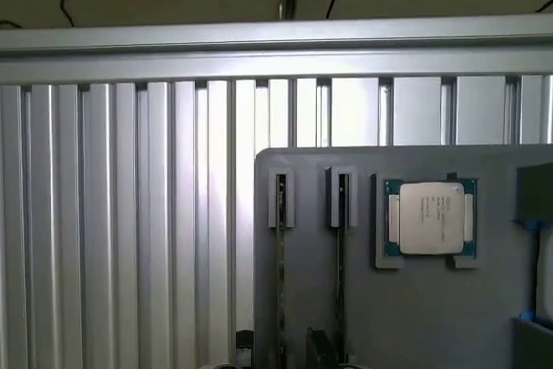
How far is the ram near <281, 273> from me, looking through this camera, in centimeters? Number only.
23.3

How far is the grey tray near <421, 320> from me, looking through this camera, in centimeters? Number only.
23.6

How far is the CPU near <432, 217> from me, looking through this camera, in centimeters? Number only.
21.9

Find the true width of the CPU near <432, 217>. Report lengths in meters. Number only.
0.051

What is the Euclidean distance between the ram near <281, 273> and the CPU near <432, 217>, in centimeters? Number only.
9.5

